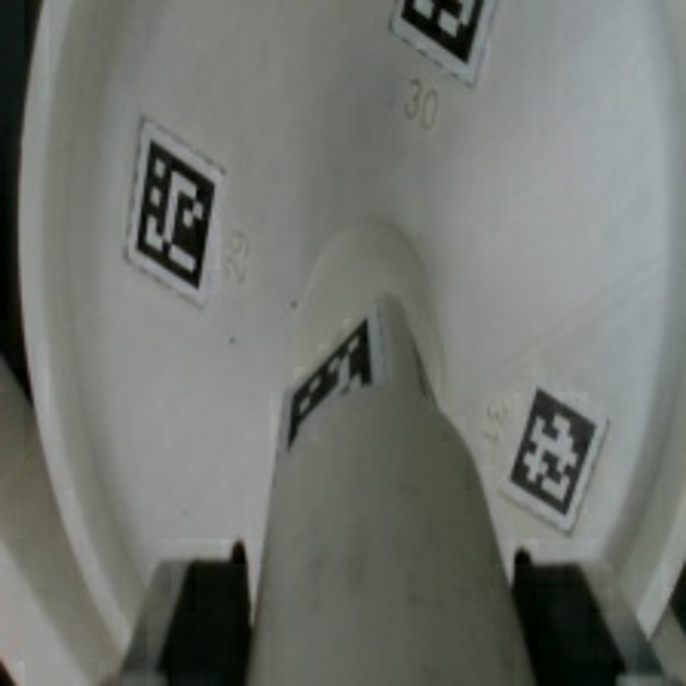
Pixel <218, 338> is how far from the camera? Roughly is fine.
0.15 m.
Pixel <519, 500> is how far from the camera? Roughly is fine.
0.15 m.
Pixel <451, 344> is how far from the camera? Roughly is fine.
0.15 m.
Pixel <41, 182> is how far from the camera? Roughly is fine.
0.13 m.
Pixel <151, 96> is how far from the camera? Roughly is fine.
0.14 m.
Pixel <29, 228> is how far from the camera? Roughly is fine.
0.13 m.
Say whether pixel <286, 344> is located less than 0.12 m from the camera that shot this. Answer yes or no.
No.
